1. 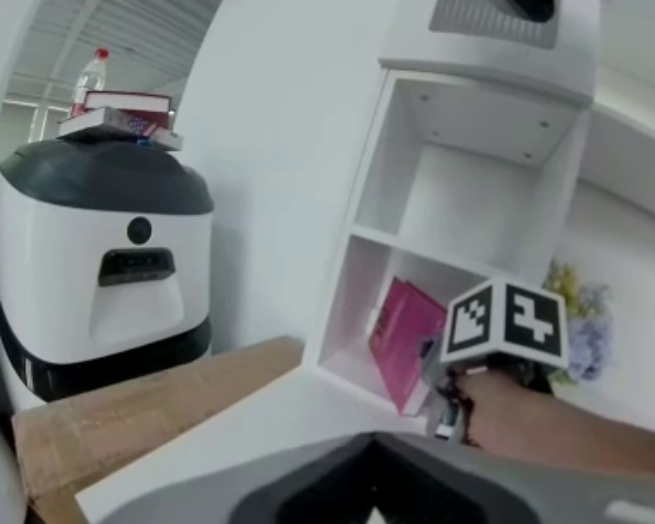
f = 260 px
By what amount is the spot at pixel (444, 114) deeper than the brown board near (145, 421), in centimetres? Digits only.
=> 8.0
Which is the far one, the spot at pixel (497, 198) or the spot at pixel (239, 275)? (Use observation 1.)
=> spot at pixel (239, 275)
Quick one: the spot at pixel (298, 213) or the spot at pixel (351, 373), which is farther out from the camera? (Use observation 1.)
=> spot at pixel (298, 213)
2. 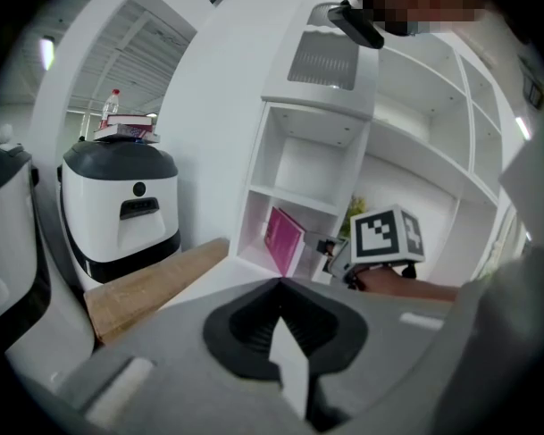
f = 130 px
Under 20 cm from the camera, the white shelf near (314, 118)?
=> No.
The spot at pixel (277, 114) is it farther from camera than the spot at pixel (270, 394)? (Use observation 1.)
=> Yes.
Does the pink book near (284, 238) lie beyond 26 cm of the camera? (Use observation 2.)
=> Yes.
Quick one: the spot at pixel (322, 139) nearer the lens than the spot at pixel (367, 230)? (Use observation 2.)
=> No.
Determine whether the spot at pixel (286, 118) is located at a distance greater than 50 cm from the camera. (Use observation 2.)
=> No.
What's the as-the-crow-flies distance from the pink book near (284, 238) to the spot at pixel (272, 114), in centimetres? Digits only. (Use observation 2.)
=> 39.5
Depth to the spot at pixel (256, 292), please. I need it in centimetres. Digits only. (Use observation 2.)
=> 8.4
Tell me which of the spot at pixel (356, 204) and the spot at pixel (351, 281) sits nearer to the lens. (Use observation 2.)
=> spot at pixel (351, 281)
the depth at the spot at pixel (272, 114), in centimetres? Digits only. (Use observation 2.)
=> 34.6
